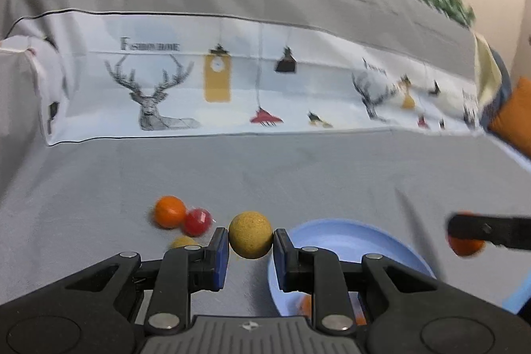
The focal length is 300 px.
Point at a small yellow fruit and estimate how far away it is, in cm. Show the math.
Location: (250, 234)
Endpoints: (250, 211), (250, 259)
Span in pixels = 259 − 211 = 48 px
Physical span ≈ 2.4 cm
Distance = focal length × physical span / span in pixels = 300 × 2.4 / 48 = 15.0 cm
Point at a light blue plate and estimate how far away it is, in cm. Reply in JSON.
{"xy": [344, 239], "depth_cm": 34.7}
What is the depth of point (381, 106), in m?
0.828
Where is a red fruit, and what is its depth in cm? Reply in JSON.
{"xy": [198, 221], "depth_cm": 32.5}
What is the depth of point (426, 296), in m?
0.063
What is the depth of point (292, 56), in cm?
68.4
